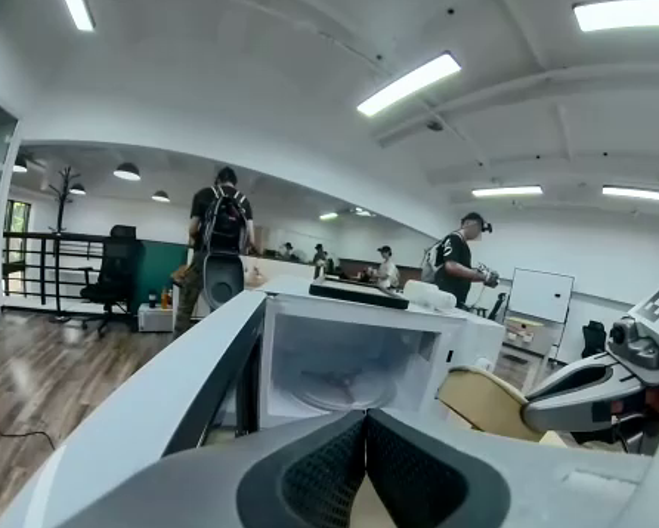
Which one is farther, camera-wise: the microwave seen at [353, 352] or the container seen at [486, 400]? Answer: the microwave
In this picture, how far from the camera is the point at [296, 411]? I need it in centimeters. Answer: 34 cm
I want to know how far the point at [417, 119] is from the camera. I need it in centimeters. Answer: 288 cm
